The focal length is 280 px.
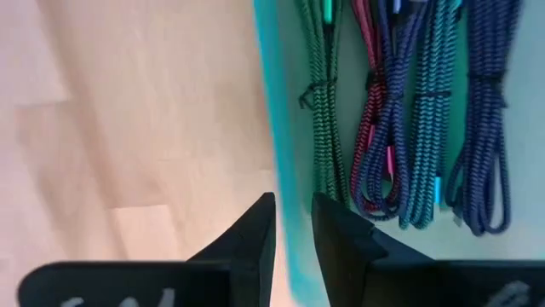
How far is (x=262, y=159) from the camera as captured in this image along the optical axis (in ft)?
0.58

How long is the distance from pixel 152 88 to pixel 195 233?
103 millimetres

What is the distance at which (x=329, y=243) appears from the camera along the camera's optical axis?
8.9cm

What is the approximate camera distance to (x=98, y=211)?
0.20m

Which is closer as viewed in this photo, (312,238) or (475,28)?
(475,28)

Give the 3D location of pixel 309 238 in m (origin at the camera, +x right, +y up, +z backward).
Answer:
(0.027, -0.057, -0.192)

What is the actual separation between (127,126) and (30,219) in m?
0.11

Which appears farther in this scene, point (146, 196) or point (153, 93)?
point (146, 196)

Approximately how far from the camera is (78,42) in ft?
0.53

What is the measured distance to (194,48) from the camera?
0.517 ft

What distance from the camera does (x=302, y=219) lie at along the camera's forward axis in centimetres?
18.8

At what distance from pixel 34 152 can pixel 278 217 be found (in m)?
0.17

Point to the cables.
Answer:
(427,114)

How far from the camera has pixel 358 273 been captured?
0.07 meters

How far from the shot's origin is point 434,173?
153 mm

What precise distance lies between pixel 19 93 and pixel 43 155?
4.1 cm

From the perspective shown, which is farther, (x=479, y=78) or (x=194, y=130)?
(x=194, y=130)

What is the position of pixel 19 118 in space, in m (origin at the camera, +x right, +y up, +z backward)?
(-0.161, 0.023, -0.176)
